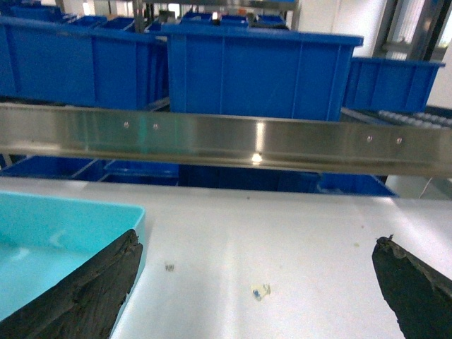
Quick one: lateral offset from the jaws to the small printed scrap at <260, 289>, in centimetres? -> In the left-right direction, the small printed scrap at <260, 289> is displaced from the claw by 3.1 centimetres right.
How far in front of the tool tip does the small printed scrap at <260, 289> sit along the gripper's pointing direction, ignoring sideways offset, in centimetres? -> Along the tool axis, the small printed scrap at <260, 289> sits beyond the tool tip by 19.5 centimetres.
